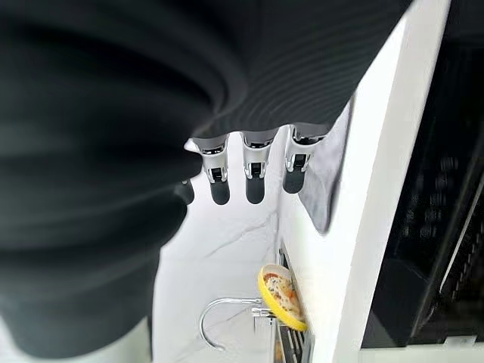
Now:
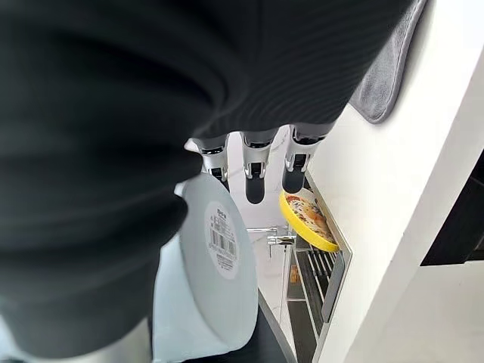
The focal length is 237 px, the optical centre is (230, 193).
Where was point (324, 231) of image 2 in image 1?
[297, 309]
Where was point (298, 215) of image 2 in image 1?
[274, 293]
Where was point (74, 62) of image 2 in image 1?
on the gripper
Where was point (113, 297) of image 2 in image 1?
on the gripper
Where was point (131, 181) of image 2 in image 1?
on the gripper
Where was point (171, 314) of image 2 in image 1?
out of view
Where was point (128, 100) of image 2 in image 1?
on the gripper
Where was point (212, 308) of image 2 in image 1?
out of view
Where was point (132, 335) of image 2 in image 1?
on the gripper
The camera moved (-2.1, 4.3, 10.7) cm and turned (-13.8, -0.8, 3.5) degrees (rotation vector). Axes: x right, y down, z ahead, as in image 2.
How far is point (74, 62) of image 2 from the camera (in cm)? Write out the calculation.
Same point in image 1: it moves with the camera, so can't triangulate
Depth ≈ 4.0 cm
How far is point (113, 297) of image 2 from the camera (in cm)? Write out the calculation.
Same point in image 1: it moves with the camera, so can't triangulate
Depth ≈ 6.0 cm
